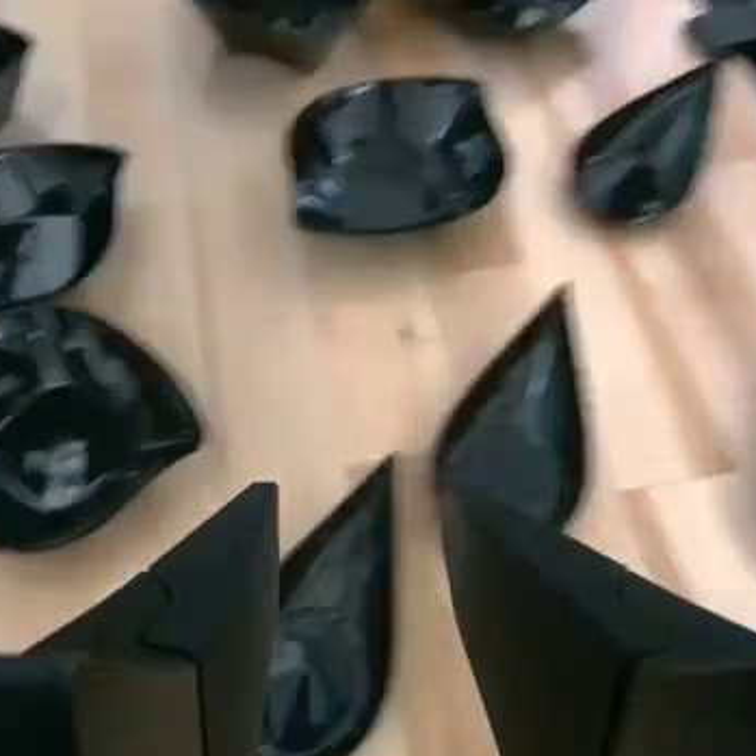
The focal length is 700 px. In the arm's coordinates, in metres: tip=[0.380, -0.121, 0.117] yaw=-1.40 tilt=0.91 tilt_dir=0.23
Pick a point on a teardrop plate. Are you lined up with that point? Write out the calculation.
Teardrop plate: at (330, 607)
Spot straight below the gripper: (370, 663)
Offset right in the image ≈ -0.011 m
Offset up in the image ≈ 0.016 m
Image right, in the arm's axes = (cos(yaw), sin(yaw)) = (cos(-1.40), sin(-1.40)) = (0.170, -0.985)
Image up, in the arm's axes = (-sin(yaw), cos(yaw)) = (0.985, 0.170)
Move = offset right · image right + offset up · image up = -0.011 · (0.170, -0.985) + 0.016 · (0.985, 0.170) = (0.014, 0.014) m
Target = tip + move = (0.380, -0.121) + (0.014, 0.014) = (0.394, -0.107) m
Length of the move = √(0.014² + 0.014²) = 0.01980 m
Lined up (within 0.02 m)? 0.01980 < 0.02, so yes
